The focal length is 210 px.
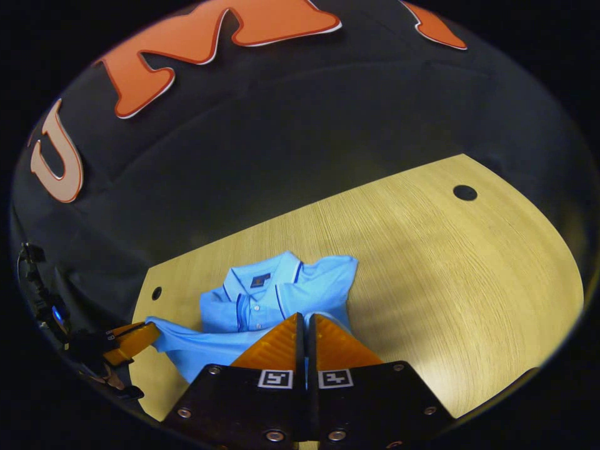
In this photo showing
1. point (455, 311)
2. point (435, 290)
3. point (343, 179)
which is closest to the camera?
point (455, 311)

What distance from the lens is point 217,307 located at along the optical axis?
1.060 feet

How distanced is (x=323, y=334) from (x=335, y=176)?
351mm

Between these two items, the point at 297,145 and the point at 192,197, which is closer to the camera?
the point at 297,145

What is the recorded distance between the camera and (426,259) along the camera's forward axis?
0.823ft

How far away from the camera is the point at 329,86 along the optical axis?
22.6 centimetres

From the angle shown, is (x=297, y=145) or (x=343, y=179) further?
(x=343, y=179)

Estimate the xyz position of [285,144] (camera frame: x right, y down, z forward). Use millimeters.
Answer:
(-24, -153, 309)

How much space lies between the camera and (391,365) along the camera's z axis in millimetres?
61

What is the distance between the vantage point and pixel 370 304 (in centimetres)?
23.9

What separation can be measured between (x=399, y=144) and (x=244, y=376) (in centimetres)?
43.6

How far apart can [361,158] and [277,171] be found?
165 millimetres

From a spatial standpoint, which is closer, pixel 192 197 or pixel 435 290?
pixel 435 290

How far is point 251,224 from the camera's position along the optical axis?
1.566ft

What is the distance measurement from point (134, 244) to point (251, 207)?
1.276 feet

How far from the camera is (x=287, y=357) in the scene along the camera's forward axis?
80 mm

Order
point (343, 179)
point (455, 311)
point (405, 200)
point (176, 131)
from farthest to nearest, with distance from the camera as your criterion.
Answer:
point (343, 179) > point (405, 200) > point (176, 131) > point (455, 311)

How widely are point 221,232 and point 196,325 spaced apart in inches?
10.45

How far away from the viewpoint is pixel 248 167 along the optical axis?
1.105 feet

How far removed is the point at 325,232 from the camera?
381 millimetres

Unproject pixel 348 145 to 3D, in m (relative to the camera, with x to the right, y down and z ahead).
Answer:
(0.087, -0.163, 0.328)

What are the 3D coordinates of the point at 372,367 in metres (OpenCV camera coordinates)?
(0.032, 0.070, 0.062)

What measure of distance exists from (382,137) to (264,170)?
0.231 meters
